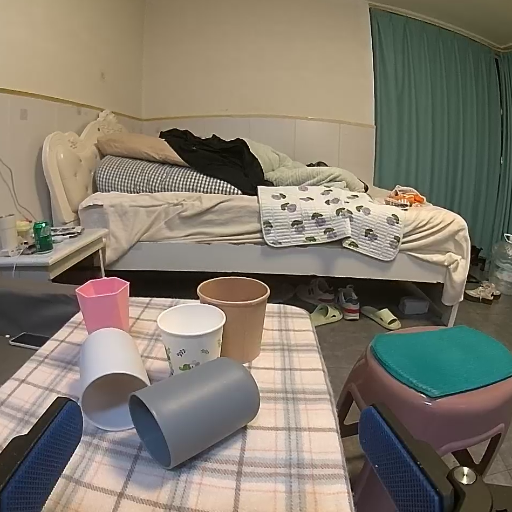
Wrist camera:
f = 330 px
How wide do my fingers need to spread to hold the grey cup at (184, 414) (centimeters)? approx. 6.6 centimeters
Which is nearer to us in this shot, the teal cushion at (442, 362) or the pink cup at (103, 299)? the pink cup
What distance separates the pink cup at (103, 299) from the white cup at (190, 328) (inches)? approx. 4.5 inches
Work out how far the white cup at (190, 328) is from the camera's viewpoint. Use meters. approx. 0.350 meters
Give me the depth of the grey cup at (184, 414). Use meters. approx. 0.247 meters
